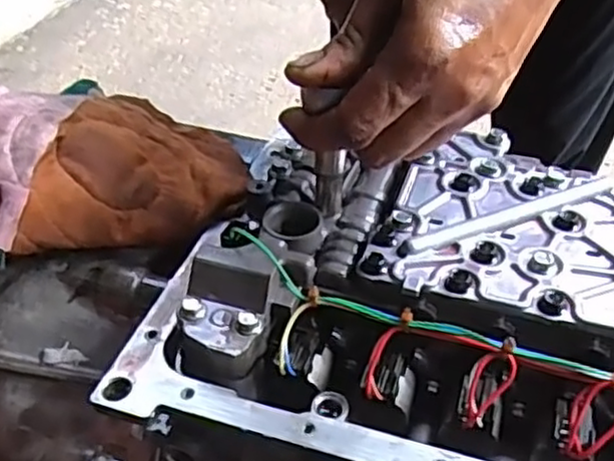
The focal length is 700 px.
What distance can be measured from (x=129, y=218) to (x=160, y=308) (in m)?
0.058

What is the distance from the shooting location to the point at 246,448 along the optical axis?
34.5 centimetres

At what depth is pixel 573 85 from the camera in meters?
0.705

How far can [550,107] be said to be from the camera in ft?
2.344

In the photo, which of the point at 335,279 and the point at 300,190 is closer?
the point at 335,279

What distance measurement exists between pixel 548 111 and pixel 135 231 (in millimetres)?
490

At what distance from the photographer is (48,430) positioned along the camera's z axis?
15.24 inches

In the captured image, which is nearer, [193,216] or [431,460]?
[431,460]

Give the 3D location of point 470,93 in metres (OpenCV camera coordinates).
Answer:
(0.073, -0.061, 0.308)

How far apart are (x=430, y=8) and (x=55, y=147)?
0.220m

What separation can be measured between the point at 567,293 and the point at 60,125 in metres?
0.290

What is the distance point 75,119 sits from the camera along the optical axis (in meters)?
0.416

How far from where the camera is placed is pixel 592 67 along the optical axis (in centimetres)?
69.4

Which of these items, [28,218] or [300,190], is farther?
[300,190]

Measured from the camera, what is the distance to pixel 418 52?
0.292 metres

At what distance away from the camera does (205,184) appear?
436 mm

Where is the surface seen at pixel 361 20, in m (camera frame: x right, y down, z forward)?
(0.025, -0.095, 0.316)

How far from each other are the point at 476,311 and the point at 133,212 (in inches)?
7.75

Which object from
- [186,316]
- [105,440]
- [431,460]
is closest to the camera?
[431,460]

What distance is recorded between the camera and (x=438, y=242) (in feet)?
1.166

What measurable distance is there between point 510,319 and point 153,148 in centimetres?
24.1

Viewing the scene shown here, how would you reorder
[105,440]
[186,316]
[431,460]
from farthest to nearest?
[105,440] → [186,316] → [431,460]

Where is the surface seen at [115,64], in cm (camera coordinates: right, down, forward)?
(-51.5, -44.6, 188.7)
